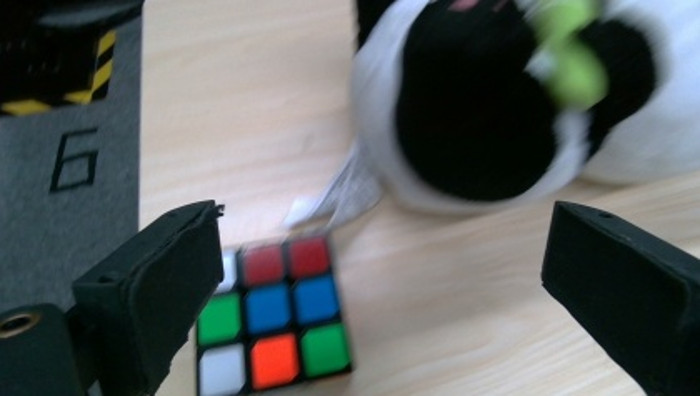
Query: Length of the straight line joining the white fabric tag near <345, 193> and the spot at <332, 75>?
Result: 4.5 inches
Query: Length of the straight line joining the spot at <455, 220> and the spot at <294, 200>?
Result: 3.9 inches
Query: Length of the straight line joining the spot at <194, 102> and the spot at <407, 325>?
Result: 8.4 inches
